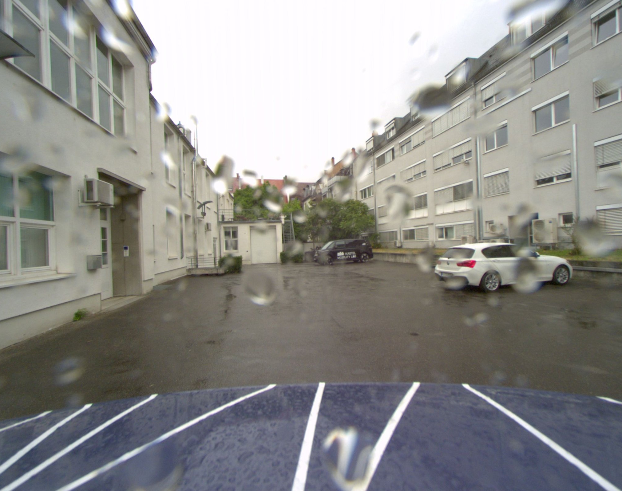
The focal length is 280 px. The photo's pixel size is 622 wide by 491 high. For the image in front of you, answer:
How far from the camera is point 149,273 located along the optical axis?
9.93 meters

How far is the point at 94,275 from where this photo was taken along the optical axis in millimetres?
6837

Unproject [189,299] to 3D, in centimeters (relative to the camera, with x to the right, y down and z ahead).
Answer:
(-391, 176, 931)

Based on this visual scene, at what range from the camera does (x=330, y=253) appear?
21.1 meters

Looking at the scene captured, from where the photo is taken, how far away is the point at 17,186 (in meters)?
5.56

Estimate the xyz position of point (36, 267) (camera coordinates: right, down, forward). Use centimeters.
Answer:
(-567, 46, 608)

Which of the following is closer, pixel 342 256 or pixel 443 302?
pixel 443 302

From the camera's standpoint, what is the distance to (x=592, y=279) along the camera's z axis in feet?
28.7

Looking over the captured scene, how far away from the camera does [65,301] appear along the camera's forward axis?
599 centimetres

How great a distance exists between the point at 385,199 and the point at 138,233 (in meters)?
27.7

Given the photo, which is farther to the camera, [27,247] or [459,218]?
[459,218]

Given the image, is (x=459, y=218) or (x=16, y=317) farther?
(x=459, y=218)

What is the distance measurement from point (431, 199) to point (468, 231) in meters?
4.94

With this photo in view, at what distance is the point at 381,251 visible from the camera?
25588mm

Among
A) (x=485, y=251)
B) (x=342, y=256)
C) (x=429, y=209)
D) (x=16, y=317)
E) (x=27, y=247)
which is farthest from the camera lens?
(x=429, y=209)

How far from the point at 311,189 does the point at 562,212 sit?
44311 mm

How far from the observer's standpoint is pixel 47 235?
604 cm

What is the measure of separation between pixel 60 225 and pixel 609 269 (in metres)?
14.9

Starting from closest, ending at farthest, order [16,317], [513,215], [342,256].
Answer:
[16,317]
[513,215]
[342,256]

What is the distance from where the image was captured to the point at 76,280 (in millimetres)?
6307

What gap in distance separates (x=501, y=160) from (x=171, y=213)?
2006cm

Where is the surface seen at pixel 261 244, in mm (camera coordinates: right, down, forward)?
(-4669, -118, 27186)

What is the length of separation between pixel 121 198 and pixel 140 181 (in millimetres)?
903
